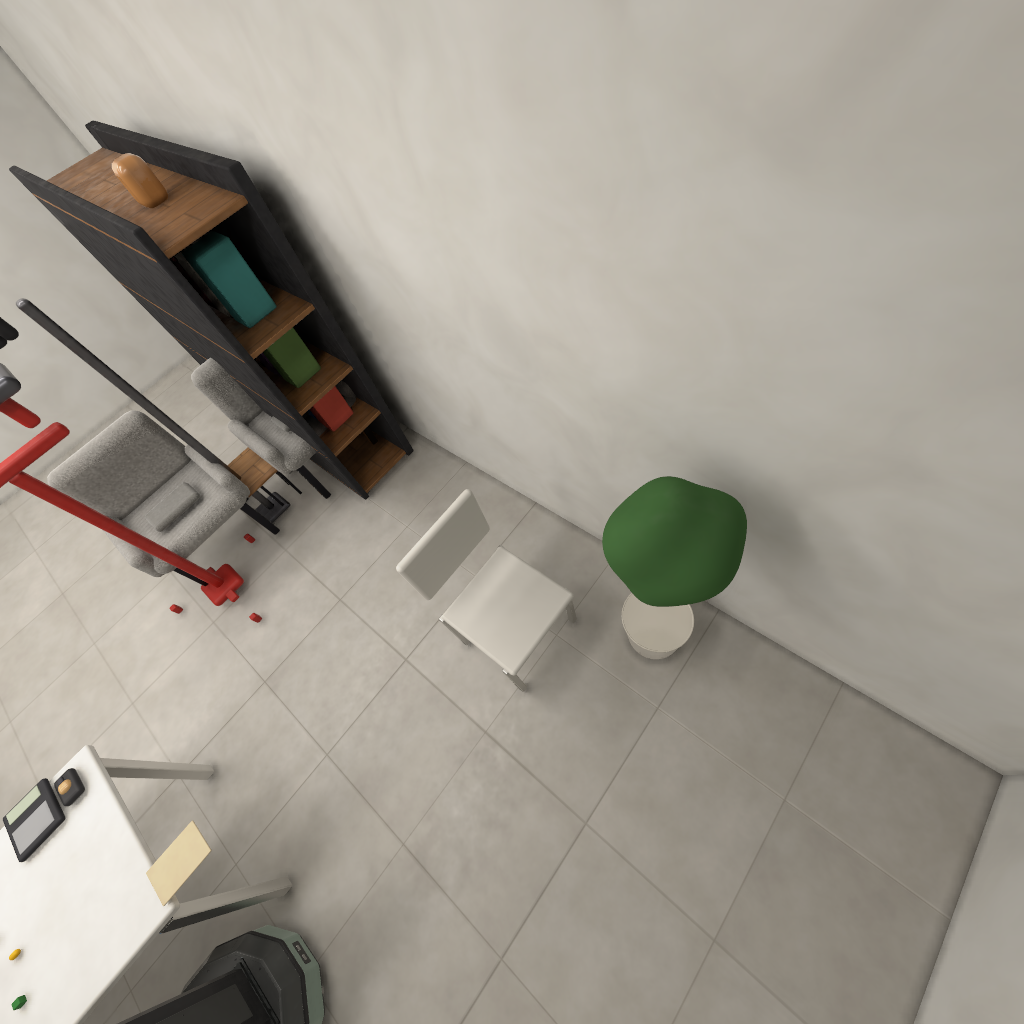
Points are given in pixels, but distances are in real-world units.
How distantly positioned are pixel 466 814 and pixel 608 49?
2.662 m

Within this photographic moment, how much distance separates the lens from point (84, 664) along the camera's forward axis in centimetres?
304.4

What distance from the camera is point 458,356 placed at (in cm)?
219.8

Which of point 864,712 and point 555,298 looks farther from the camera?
point 864,712

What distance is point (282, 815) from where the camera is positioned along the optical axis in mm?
2378

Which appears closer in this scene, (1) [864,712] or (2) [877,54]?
(2) [877,54]

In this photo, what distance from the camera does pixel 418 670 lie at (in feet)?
8.567

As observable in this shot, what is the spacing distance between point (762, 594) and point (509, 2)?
207.4 centimetres

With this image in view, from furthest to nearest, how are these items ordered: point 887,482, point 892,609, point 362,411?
point 362,411, point 892,609, point 887,482

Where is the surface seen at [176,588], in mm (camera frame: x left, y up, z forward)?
(2243, -511, 3204)

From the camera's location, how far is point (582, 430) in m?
1.994

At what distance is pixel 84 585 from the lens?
3.372 m

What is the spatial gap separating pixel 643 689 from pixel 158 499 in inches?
118.68

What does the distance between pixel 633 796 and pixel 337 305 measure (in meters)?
2.889

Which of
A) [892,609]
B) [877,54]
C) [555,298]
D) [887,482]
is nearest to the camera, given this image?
[877,54]

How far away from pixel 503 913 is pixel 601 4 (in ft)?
9.362

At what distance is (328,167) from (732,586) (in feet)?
7.713

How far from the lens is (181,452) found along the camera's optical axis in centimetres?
297.1

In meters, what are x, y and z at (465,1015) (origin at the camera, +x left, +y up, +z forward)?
(0.183, -1.982, 1.886)

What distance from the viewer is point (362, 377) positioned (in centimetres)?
276.0

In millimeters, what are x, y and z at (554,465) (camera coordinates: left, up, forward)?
(-215, 235, 2425)

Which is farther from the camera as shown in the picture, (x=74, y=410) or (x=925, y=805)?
(x=74, y=410)

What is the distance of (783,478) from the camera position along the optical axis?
1.457 metres
